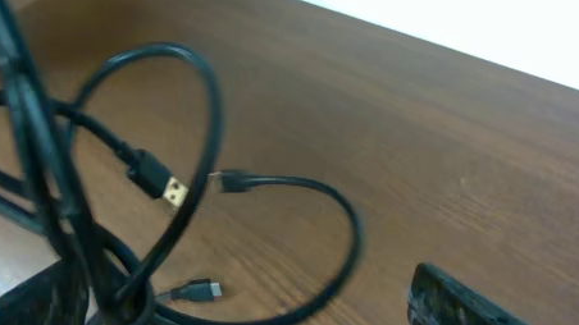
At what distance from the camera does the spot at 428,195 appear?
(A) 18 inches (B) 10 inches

A

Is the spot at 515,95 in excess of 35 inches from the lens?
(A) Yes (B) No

B

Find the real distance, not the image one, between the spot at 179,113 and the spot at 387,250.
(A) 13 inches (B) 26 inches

A

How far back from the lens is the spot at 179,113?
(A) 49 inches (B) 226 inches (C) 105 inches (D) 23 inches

D

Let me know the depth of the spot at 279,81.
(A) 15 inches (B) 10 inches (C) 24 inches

C

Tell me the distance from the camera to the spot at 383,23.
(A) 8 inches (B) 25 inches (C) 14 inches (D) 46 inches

B

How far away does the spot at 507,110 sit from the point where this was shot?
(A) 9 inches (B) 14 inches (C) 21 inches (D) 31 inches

C

